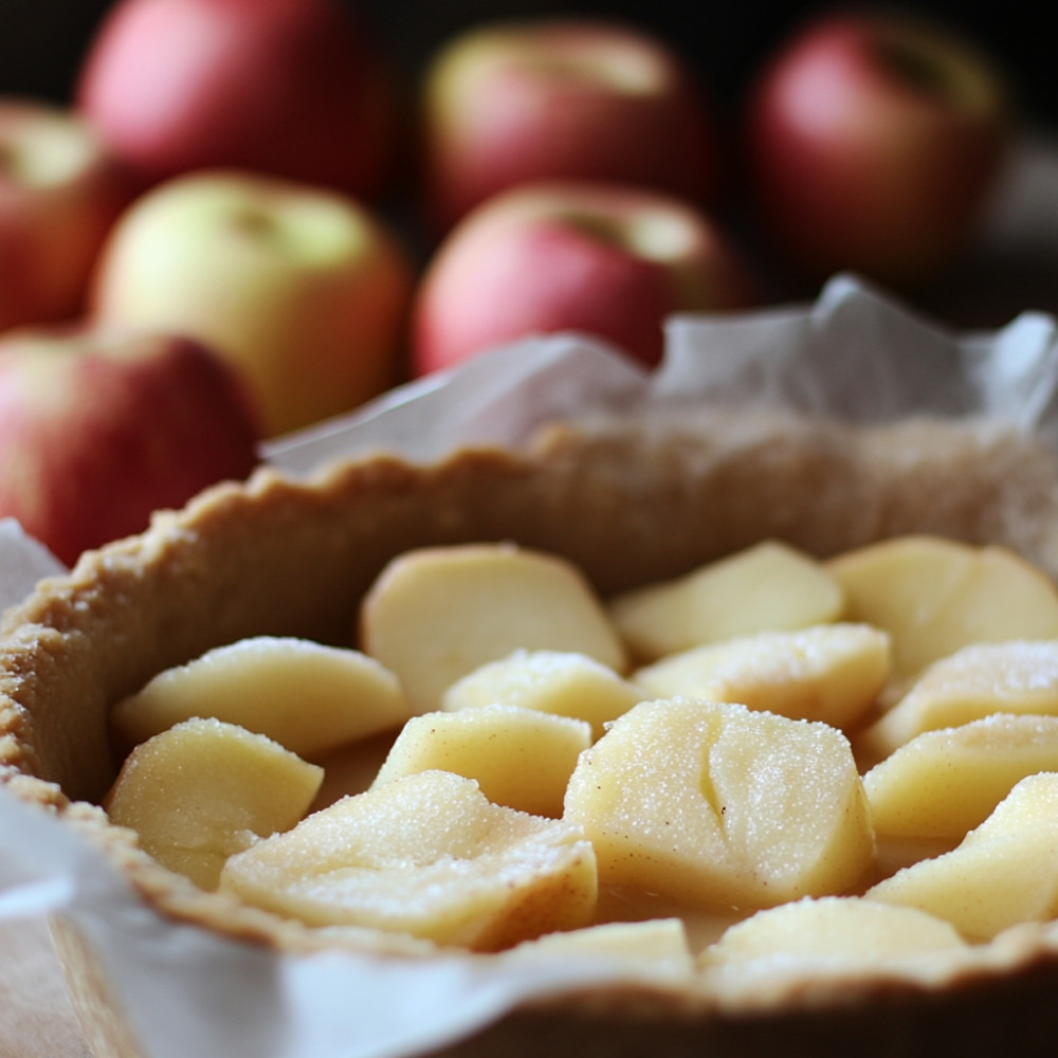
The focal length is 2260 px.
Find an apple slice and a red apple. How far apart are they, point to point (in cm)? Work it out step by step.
Apple slice: at (424, 867), depth ~ 31.5 cm
Red apple: at (571, 271), depth ~ 50.9 cm
Gap in the image plane ~ 10.8 cm
Depth gap = 50.9 - 31.5 = 19.4 cm
Distance = sqrt(gap in the image plane**2 + depth gap**2) = sqrt(10.8**2 + 19.4**2) = 22.2 cm
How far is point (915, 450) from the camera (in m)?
0.430
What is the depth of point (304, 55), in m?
0.580
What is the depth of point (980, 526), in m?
0.426
